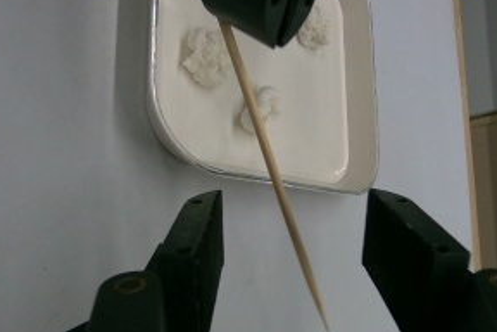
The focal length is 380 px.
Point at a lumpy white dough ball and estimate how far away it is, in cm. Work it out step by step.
Location: (209, 68)
Endpoints: (205, 85), (212, 30)
Size in the image = sqrt((212 - 205)^2 + (85 - 30)^2) = 55 px
Physical size ≈ 2.2 cm
Distance = focal length * physical size / size in the image = 380 * 2.2 / 55 = 15.2 cm
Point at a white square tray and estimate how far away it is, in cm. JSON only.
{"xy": [323, 132], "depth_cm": 21.9}
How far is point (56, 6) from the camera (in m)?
0.123
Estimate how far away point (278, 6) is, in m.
0.080
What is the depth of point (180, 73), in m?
0.152
